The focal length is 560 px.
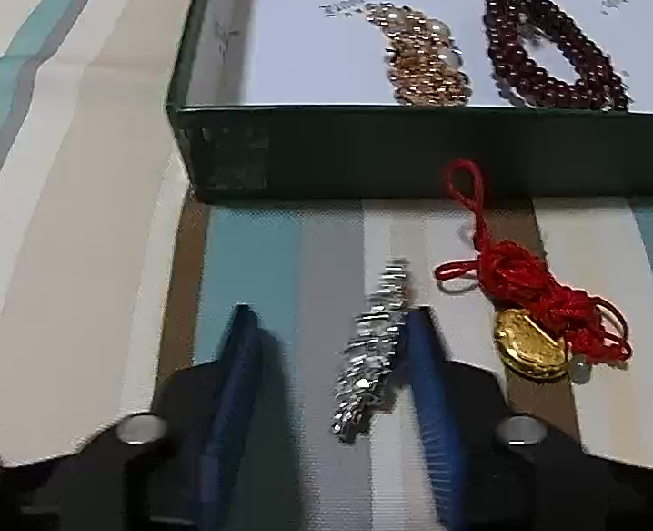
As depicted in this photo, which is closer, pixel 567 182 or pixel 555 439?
pixel 555 439

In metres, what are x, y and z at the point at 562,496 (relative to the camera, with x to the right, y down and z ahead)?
(0.031, 0.032, 0.067)

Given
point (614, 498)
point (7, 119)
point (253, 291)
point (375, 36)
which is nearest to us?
point (614, 498)

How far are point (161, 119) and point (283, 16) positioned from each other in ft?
0.220

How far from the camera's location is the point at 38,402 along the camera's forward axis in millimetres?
122

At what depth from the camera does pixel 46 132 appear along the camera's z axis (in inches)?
6.60

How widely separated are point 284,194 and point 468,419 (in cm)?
8.6

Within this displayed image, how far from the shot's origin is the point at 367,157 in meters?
0.137

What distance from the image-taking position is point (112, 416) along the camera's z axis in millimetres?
122

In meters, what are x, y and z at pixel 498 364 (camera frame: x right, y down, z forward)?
(0.041, 0.025, 0.130)

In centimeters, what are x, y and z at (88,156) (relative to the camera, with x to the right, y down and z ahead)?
(-7.5, -3.2, 16.2)

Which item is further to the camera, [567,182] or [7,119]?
[7,119]

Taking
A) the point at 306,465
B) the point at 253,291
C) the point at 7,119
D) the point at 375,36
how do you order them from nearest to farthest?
1. the point at 306,465
2. the point at 253,291
3. the point at 7,119
4. the point at 375,36

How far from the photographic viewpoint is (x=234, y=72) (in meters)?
0.181

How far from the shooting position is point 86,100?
17.5 cm

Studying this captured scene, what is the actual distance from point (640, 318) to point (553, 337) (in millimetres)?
31

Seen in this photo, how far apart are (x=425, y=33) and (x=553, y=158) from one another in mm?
68

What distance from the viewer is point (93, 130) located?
16.8 centimetres

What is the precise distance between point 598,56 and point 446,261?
0.349 feet

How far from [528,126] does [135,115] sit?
0.122 m

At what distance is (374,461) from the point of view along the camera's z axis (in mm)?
118

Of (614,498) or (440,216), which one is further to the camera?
(440,216)

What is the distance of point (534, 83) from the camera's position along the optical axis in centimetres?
16.8
